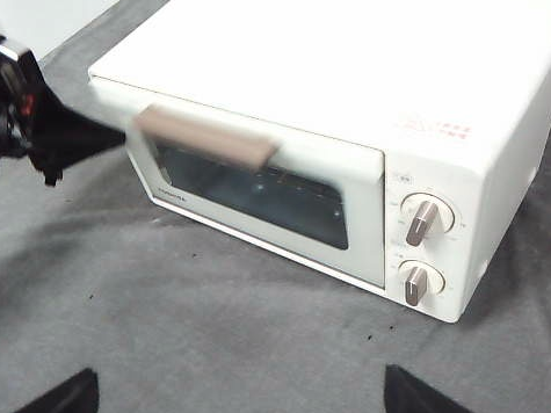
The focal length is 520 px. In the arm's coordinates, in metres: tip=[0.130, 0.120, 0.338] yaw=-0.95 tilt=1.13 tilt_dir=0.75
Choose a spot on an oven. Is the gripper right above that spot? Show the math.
Oven: pixel (346, 62)
Spot straight below the gripper: below the image
Error right in the image ≈ 0.055 m
Error up in the image ≈ 0.326 m
Image right, in the arm's axes = (cos(yaw), sin(yaw)) = (cos(-0.95), sin(-0.95)) = (0.582, -0.813)
Image up, in the arm's axes = (-sin(yaw), cos(yaw)) = (0.813, 0.582)
Move = error right × image right + error up × image up = 0.055 × (0.582, -0.813) + 0.326 × (0.813, 0.582) = (0.297, 0.145) m
Target = tip + move = (0.130, 0.120) + (0.297, 0.145) = (0.427, 0.265) m
Distance to move = √(0.297² + 0.145²) = 0.331 m
Lined up (within 0.02 m)? 0.331 ≥ 0.02, so no
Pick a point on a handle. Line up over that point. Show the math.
Handle: pixel (204, 137)
Spot straight below the gripper: below the image
Error right in the image ≈ -0.063 m
Error up in the image ≈ 0.291 m
Image right, in the arm's axes = (cos(yaw), sin(yaw)) = (cos(-0.95), sin(-0.95)) = (0.582, -0.813)
Image up, in the arm's axes = (-sin(yaw), cos(yaw)) = (0.813, 0.582)
Move = error right × image right + error up × image up = -0.063 × (0.582, -0.813) + 0.291 × (0.813, 0.582) = (0.200, 0.221) m
Target = tip + move = (0.130, 0.120) + (0.200, 0.221) = (0.330, 0.341) m
Distance to move = √(0.200² + 0.221²) = 0.298 m
Lined up already (within 0.02 m)? 0.298 ≥ 0.02, so no
